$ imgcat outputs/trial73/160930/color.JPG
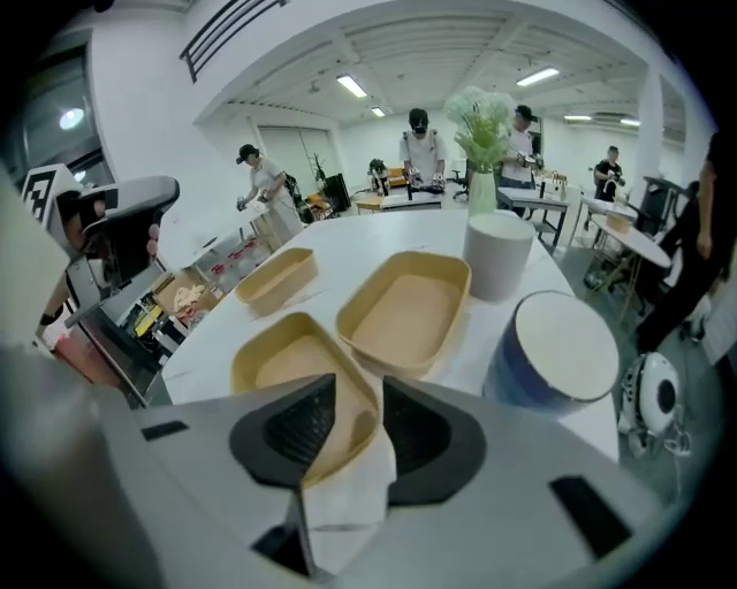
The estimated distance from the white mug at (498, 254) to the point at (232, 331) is 16.4 inches.
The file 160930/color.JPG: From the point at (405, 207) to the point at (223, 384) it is 71.7 inches.
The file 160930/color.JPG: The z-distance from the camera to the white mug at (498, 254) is 5.7 inches.
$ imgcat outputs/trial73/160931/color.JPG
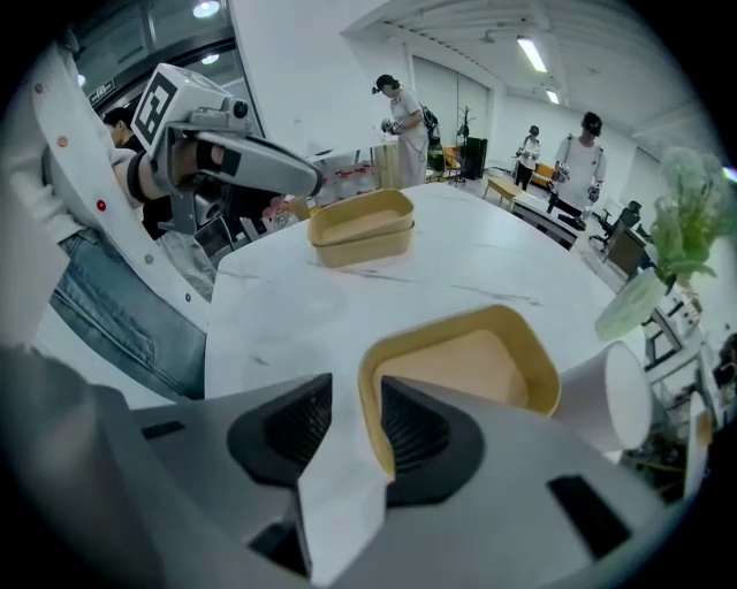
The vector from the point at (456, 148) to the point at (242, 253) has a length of 196.3 inches.
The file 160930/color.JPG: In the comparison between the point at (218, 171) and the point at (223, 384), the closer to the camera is the point at (223, 384).
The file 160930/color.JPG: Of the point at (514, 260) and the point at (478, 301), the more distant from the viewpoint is the point at (478, 301).
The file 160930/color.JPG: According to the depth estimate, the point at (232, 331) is 11.1 inches from the camera.
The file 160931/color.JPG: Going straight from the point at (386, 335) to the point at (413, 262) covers 5.1 inches.
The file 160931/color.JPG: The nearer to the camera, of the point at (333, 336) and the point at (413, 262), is the point at (333, 336).
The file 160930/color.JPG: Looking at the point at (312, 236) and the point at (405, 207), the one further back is the point at (405, 207).
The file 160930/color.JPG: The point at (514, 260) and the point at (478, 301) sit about 2.9 inches from each other.
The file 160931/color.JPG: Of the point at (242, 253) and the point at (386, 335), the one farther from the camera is the point at (242, 253).
